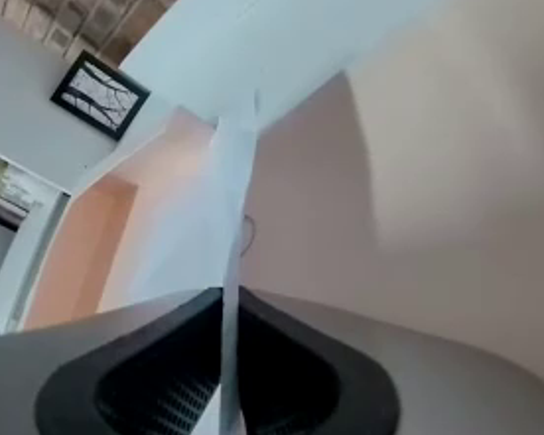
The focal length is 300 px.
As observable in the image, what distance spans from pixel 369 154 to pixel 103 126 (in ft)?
1.71

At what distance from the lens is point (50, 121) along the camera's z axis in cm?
41.7

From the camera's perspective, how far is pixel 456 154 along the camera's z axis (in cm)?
11.6

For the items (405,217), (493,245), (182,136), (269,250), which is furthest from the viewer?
(182,136)

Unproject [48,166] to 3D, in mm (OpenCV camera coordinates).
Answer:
(-373, -70, 410)

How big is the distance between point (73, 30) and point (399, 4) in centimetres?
62.1

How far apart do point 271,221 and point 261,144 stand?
0.06 metres

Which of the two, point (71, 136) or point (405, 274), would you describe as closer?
point (405, 274)

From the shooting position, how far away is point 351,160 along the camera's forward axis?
0.494 feet

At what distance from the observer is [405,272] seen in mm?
116

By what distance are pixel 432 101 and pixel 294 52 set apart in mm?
144

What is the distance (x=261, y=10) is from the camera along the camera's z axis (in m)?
0.33

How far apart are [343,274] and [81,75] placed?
54.1 cm

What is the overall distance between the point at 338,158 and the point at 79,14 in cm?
60.0

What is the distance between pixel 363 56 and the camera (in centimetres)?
17.2

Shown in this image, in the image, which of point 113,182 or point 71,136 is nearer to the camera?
point 113,182

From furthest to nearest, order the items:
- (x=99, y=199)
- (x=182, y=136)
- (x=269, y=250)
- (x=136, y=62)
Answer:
(x=136, y=62), (x=99, y=199), (x=182, y=136), (x=269, y=250)

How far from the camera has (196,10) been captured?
0.35m

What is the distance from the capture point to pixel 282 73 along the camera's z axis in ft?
0.75

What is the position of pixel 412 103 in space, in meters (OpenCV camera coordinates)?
(0.072, -0.054, 0.137)

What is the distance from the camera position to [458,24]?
131 millimetres

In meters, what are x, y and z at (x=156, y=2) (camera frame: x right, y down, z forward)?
(-0.199, -0.374, 0.408)

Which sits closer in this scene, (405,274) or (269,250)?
(405,274)
